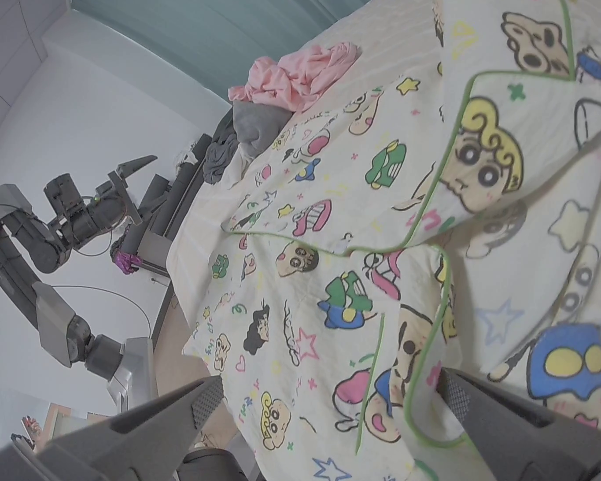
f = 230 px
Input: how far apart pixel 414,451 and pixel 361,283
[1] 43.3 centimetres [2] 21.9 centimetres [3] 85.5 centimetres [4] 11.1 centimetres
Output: [4] 11.1 centimetres
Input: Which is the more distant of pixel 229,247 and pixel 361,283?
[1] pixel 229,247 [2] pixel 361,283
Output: [1] pixel 229,247
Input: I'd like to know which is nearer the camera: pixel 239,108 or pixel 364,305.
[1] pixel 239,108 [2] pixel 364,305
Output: [2] pixel 364,305
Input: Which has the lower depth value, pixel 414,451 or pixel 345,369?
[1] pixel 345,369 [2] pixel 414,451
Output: [2] pixel 414,451
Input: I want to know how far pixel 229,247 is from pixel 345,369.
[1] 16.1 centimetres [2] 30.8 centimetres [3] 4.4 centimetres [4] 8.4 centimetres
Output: [2] 30.8 centimetres
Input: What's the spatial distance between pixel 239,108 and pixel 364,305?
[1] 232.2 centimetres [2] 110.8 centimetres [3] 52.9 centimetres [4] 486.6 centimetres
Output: [3] 52.9 centimetres
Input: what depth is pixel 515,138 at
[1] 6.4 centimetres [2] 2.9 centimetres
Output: [1] 6.4 centimetres
